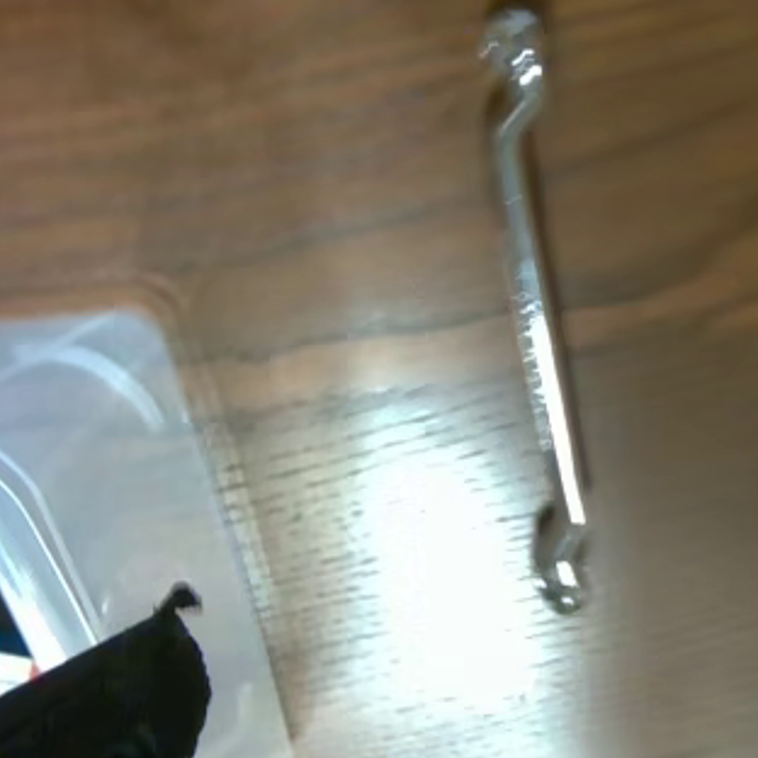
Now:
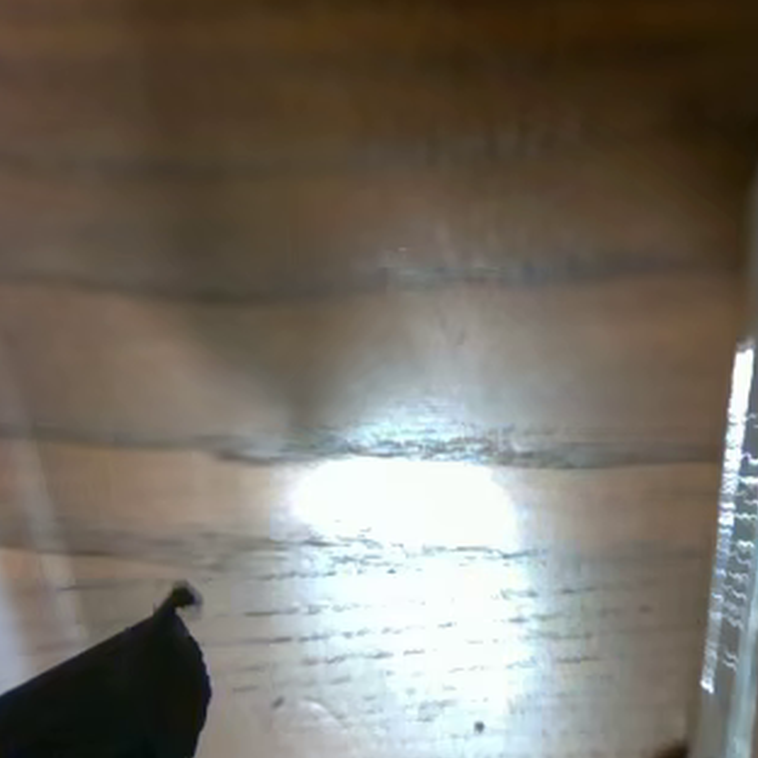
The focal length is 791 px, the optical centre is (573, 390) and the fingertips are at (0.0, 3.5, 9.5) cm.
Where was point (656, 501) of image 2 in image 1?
[489, 342]
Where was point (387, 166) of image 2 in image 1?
[298, 176]
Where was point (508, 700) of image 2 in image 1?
[436, 491]
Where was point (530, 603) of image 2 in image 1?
[435, 421]
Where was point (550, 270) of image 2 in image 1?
[395, 217]
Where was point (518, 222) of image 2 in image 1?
[372, 195]
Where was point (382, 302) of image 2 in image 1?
[312, 251]
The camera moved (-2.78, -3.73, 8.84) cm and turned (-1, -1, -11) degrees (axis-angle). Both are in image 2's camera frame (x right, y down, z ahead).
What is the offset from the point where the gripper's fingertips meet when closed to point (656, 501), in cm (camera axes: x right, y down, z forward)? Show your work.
Same point in image 1: (489, 342)
Lens distortion: small
Corrected for the turn = (489, 342) rotated by (1, 1, 11) degrees = (515, 314)
Disparity in y = 314 - 501 = -187 px
Pixels from centre = 314 - 390 = -76 px
Depth = (focal length * move down - pixels from centre * move ahead) / disparity = (791 * (-3.73) - (-76) * 8.84) / (-187) = (-2950.43 - (-671.84)) / (-187) = -2278.59 / (-187) = 12.2 cm
Right of the camera = (x - centre x) * depth / focal length = (656 - 573) * 12.2 / 791 = 1.3 cm
Down from the camera = (y - centre y) * depth / focal length = (501 - 390) * 12.2 / 791 = 1.7 cm
Offset = (right, down, depth) - fingertips = (1.3, 1.7, 12.2) - (0.0, 3.5, 9.5) = (1.3, -1.8, 2.7) cm
If I closed now, would that point be between the fingertips? no
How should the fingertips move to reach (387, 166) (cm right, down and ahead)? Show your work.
Same point in image 1: (298, 176)
Lens distortion: small
Corrected for the turn = (298, 176) rotated by (1, 1, 11) degrees = (359, 115)
Disparity in y = 115 - 166 = -51 px
Pixels from centre = 115 - 390 = -275 px
Depth = (focal length * move down - pixels from centre * move ahead) / disparity = (791 * (-3.73) - (-275) * 8.84) / (-51) = (-2950.43 - (-2431)) / (-51) = -519.43 / (-51) = 10.2 cm
Right of the camera = (x - centre x) * depth / focal length = (387 - 573) * 10.2 / 791 = -2.4 cm
Down from the camera = (y - centre y) * depth / focal length = (166 - 390) * 10.2 / 791 = -2.9 cm
Offset = (right, down, depth) - fingertips = (-2.4, -2.9, 10.2) - (0.0, 3.5, 9.5) = (-2.4, -6.4, 0.7) cm
If I closed now, would that point be between the fingertips? no
